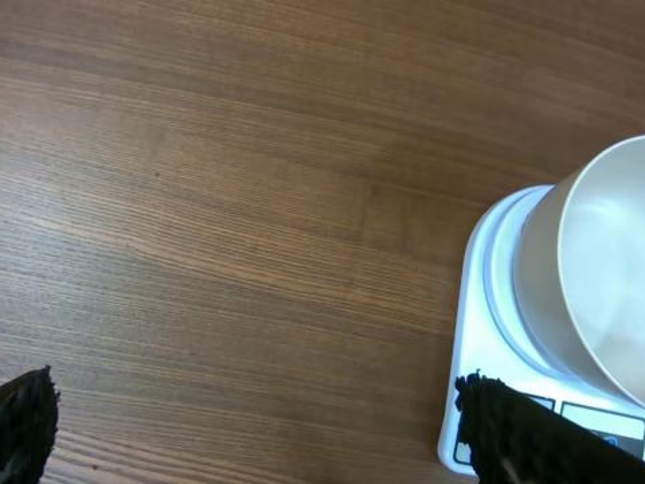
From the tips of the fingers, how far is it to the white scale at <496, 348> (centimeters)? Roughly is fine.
That's about 27 centimeters.
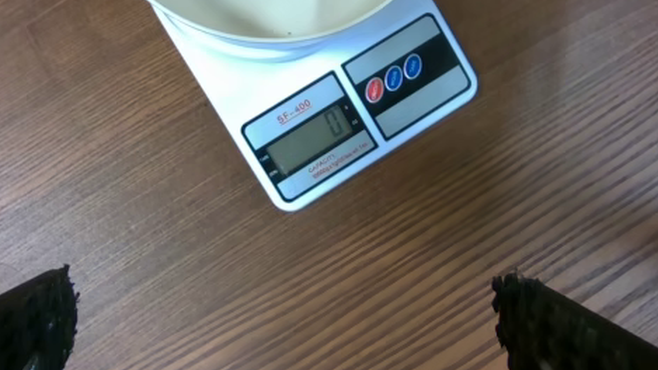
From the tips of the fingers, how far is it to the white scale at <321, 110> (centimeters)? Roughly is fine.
That's about 19 centimeters.
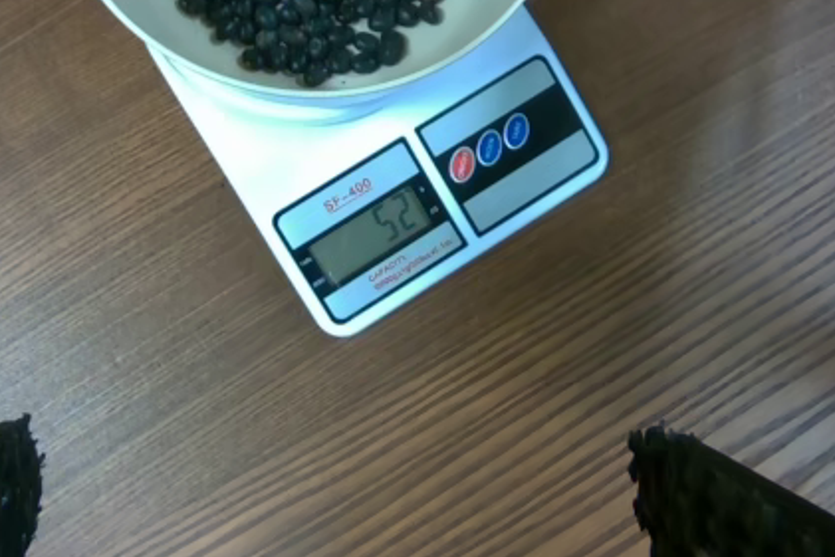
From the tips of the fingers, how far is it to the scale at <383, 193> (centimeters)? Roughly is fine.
That's about 19 centimeters.
